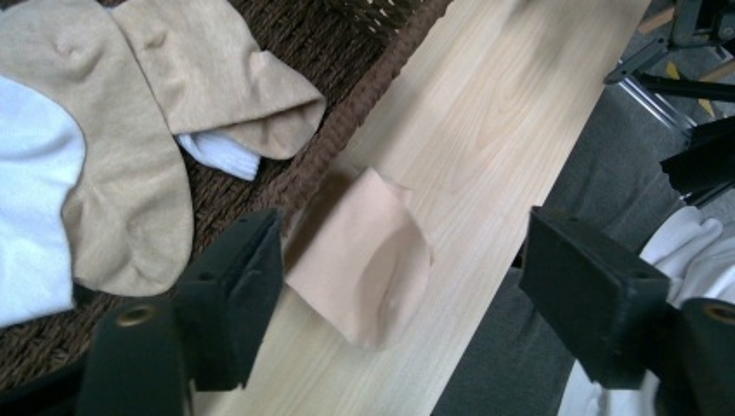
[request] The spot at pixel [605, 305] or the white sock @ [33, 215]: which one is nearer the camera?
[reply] Between the white sock @ [33, 215] and the spot at pixel [605, 305], the nearer to the camera turns out to be the spot at pixel [605, 305].
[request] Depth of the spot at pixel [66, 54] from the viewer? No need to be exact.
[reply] The spot at pixel [66, 54] appears at a camera distance of 0.19 m.
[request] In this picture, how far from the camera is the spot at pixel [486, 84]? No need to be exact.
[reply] The spot at pixel [486, 84] lies at roughly 0.30 m from the camera.
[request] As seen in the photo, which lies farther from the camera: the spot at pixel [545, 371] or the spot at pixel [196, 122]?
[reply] Between the spot at pixel [545, 371] and the spot at pixel [196, 122], the greater distance from the camera belongs to the spot at pixel [545, 371].
